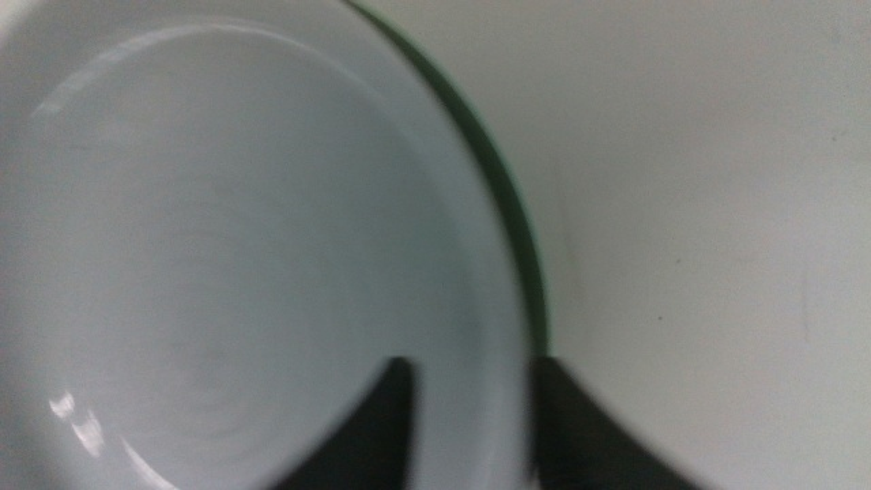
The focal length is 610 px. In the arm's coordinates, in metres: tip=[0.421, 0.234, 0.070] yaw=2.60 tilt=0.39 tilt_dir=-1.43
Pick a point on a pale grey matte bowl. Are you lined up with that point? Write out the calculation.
Pale grey matte bowl: pixel (70, 409)
Going straight down, the gripper lands at: (509, 346)
Offset right in the image ≈ -0.133 m
Offset up in the image ≈ -0.025 m
Image right, in the arm's axes = (cos(yaw), sin(yaw)) = (cos(2.60), sin(2.60)) = (-0.857, 0.516)
Image up, in the arm's axes = (-sin(yaw), cos(yaw)) = (-0.516, -0.857)
Move = offset right * image right + offset up * image up = -0.133 * (-0.857, 0.516) + (-0.025) * (-0.516, -0.857) = (0.127, -0.047) m
Target = tip + move = (0.421, 0.234) + (0.127, -0.047) = (0.548, 0.187) m
Length of the move = sqrt(0.127^2 + (-0.047)^2) = 0.135 m
Lined up (within 0.02 m)? 0.135 >= 0.02, so no
